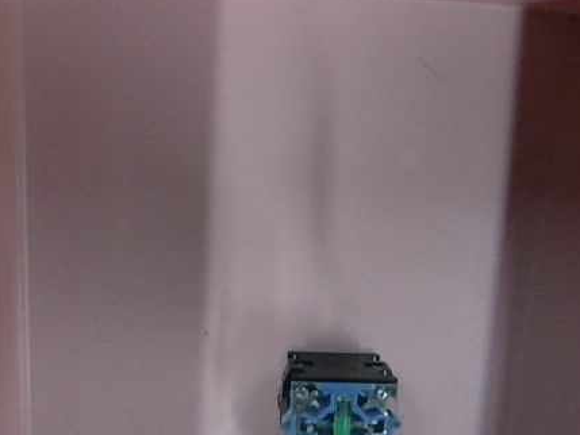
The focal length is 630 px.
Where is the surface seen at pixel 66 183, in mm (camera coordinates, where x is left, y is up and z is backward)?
(71, 11, -202)

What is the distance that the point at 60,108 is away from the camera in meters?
0.200

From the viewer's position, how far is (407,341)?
0.710 ft

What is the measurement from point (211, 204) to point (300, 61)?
0.054m

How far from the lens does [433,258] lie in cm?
21.4

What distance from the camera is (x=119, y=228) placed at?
0.205 metres

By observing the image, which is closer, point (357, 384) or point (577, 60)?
point (357, 384)

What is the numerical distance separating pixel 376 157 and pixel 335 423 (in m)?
0.087

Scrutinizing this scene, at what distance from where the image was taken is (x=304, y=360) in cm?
20.5

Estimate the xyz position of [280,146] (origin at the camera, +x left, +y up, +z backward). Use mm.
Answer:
(3, 23, -206)

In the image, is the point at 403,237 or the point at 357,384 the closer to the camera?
the point at 357,384

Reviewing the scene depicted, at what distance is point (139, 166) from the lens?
0.203 meters

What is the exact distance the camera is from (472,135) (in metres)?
0.211

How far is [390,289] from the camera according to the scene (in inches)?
8.43

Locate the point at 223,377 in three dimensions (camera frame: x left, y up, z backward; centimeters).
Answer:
(2.3, -5.5, -21.3)

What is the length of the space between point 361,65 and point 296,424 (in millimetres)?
116

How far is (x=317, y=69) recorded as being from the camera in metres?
0.205

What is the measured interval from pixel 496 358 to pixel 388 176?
0.076m
